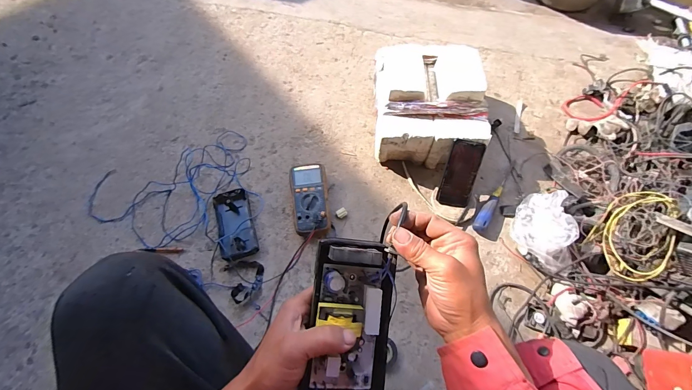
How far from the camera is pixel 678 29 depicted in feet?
3.653

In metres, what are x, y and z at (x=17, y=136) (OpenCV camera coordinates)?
(-0.945, -0.167, 0.904)

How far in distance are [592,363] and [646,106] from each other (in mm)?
925

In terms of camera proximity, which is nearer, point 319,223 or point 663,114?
point 319,223

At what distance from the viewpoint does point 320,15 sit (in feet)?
3.698

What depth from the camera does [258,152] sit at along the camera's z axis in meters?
0.871

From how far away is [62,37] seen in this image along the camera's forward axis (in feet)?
3.692

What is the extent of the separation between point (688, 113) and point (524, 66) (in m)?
0.447

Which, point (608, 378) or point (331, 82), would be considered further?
point (331, 82)

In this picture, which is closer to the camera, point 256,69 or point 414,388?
point 414,388

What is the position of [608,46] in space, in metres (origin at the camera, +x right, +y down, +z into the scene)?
(0.889, -0.502, 1.065)

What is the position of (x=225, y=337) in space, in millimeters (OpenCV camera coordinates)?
(-146, 172, 380)

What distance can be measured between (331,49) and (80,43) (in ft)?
2.933

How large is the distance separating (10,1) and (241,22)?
967 mm

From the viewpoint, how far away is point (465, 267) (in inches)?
11.96

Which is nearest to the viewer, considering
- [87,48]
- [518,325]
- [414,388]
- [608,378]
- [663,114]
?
[608,378]

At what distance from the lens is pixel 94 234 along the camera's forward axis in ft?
2.458

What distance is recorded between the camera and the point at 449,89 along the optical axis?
2.547 ft

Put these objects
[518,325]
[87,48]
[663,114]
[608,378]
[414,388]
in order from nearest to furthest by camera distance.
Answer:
1. [608,378]
2. [414,388]
3. [518,325]
4. [663,114]
5. [87,48]

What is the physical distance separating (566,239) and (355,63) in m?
0.768

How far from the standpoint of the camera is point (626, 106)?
933mm

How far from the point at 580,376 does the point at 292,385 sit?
0.285 metres

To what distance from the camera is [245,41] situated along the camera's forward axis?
1068 mm
